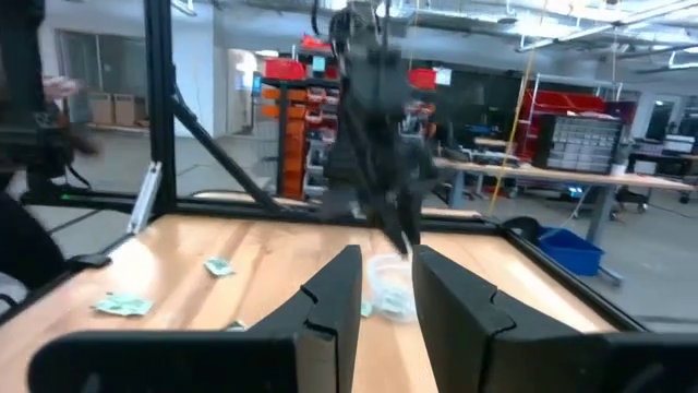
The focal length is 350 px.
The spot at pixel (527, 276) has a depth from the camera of 59.9 centimeters.
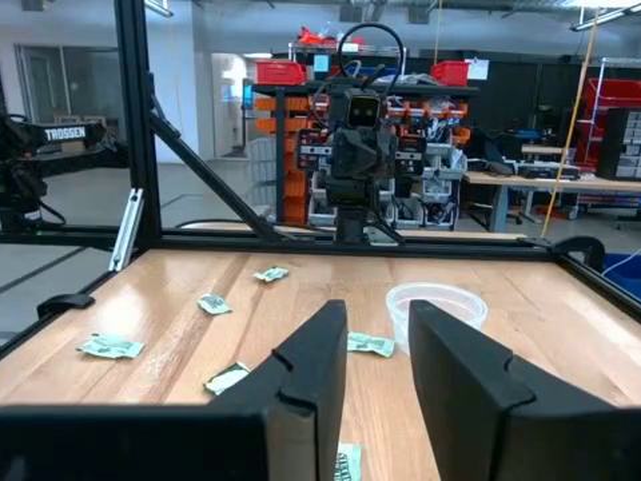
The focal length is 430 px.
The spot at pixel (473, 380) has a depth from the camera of 6.7 centimeters.
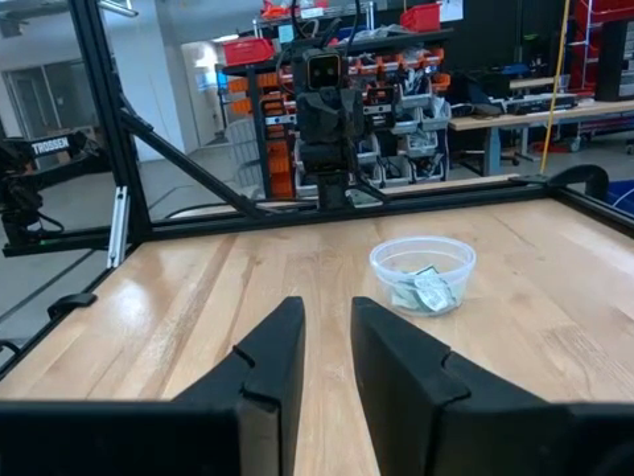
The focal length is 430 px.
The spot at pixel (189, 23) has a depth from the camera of 483.1 centimeters.
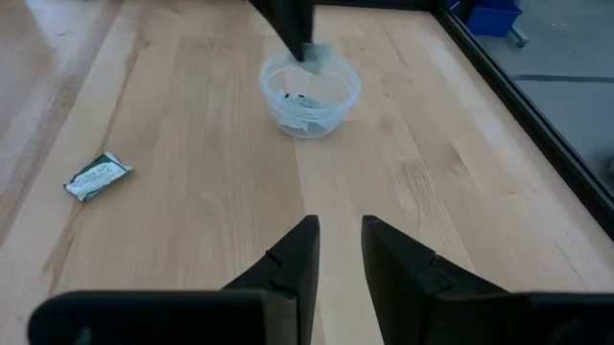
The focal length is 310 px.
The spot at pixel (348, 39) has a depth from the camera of 49.1 centimeters.
